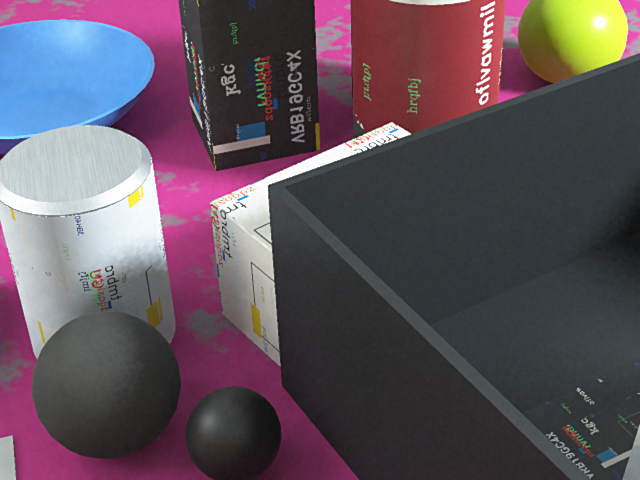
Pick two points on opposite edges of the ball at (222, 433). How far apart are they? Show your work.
Physical size ~ 4.1 cm
Edges: (185, 433), (280, 433)
Size in the image = 280 - 185 = 95 px
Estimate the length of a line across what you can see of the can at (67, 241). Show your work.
Physical size ~ 7.2 cm
Edges: (8, 251), (161, 228)
Size in the image = sqrt((161 - 8)**2 + (251 - 228)**2) = 155 px
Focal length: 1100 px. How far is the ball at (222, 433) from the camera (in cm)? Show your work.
Depth = focal length * physical size / size in the image = 1100 * 4.1 / 95 = 47.5 cm
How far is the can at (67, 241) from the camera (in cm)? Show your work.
Depth = focal length * physical size / size in the image = 1100 * 7.2 / 155 = 51.1 cm
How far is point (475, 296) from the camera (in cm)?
58.3
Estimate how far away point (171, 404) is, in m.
0.494
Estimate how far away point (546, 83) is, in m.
0.782
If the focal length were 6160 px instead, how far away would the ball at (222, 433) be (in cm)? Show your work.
Depth = focal length * physical size / size in the image = 6160 * 4.1 / 95 = 265.9 cm
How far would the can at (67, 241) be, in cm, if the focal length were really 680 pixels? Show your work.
Depth = focal length * physical size / size in the image = 680 * 7.2 / 155 = 31.6 cm
